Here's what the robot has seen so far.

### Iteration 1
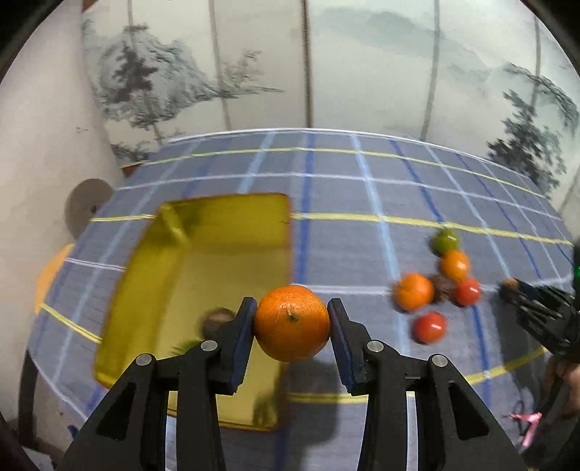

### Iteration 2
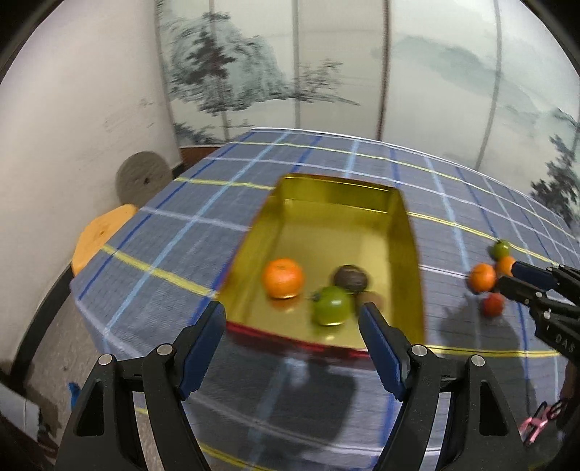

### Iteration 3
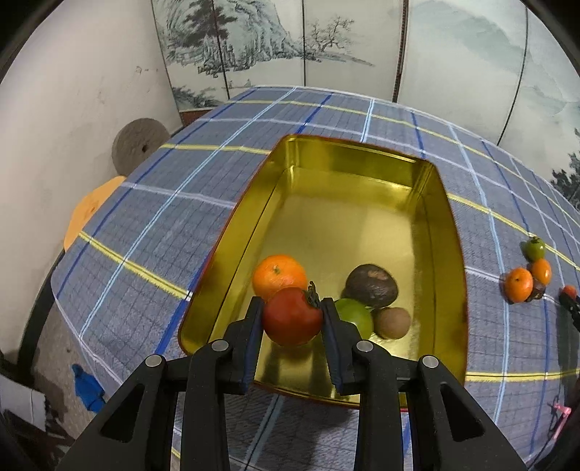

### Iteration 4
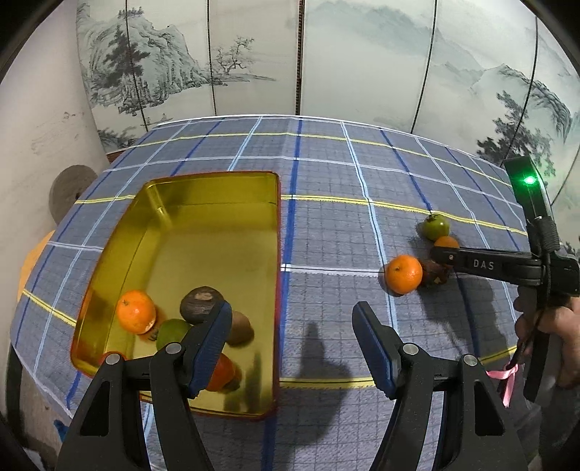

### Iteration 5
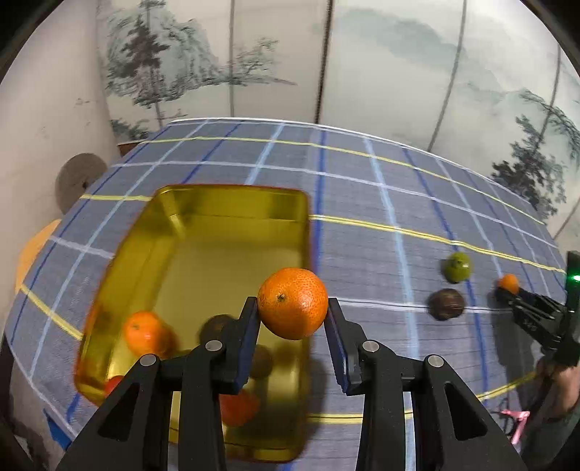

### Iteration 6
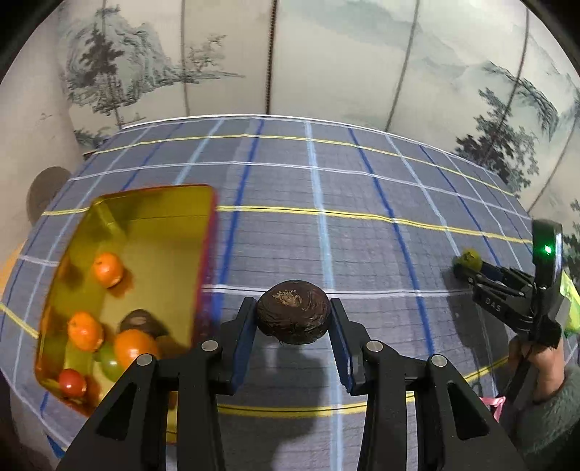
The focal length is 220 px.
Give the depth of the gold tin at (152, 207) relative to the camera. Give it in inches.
about 9.1 inches
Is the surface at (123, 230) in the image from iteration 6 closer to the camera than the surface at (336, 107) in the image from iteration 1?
yep
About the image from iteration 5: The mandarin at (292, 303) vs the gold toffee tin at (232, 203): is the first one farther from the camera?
nope
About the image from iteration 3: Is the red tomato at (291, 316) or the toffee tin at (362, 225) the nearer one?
the red tomato
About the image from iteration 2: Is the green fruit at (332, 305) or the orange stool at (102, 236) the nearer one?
the green fruit
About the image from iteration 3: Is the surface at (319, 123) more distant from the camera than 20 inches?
nope
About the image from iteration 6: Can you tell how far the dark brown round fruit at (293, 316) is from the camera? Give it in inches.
about 3.8 inches
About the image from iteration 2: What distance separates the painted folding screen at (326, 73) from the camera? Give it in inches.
about 31.7 inches
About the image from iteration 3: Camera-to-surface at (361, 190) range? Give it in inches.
about 9.5 inches
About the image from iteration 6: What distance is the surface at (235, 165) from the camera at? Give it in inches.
about 13.0 inches
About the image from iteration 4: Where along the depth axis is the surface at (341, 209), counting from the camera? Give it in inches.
about 10.9 inches
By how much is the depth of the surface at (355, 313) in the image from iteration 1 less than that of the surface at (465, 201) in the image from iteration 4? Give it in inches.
4.4 inches
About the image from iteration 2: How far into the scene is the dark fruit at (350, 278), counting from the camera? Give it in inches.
about 8.2 inches
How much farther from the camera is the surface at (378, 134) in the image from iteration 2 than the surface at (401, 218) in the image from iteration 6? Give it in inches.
21.6 inches
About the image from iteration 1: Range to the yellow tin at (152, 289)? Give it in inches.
about 8.9 inches
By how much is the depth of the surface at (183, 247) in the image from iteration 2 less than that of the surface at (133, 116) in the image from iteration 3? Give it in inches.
29.4 inches
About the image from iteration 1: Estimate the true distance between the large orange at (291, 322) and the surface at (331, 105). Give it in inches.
about 34.8 inches
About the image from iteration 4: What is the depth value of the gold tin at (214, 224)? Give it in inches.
about 10.0 inches
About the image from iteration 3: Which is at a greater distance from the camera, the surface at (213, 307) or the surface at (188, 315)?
the surface at (213, 307)
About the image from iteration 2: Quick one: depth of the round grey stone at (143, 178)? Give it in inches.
about 49.1 inches
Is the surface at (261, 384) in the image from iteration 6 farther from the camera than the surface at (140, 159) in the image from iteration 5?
nope
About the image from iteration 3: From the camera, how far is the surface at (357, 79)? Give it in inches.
about 28.2 inches
